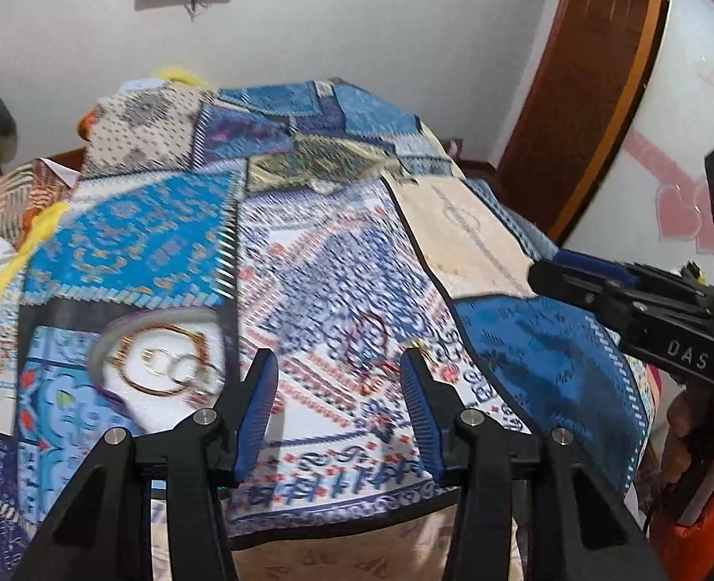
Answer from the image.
> Please compare the surface at [409, 294] and the surface at [426, 123] and say which is nearer to the camera. Return JSON.
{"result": "surface at [409, 294]"}
> Estimate the camera's range to the surface at [189, 380]. Report lengths in inches. Round it. Return JSON.
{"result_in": 6}
> For this image, determine the depth of the surface at [249, 283]. Report lengths in inches. Round it. Return JSON.
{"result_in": 10}
> Is the surface at [528, 117] further back in the scene than the surface at [291, 338]? Return JSON.
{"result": true}
> How far does the camera sit from the surface at [291, 103] (inches)? Round it. Return JSON.
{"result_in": 26}
> What's the spatial distance between the surface at [291, 338] and the surface at [528, 117] (inches)? Round it. Return JSON.
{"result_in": 87}
> how far is the surface at [426, 123] from the surface at [409, 294] in real life
Report lengths in inches. Round it. Return JSON.
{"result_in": 71}
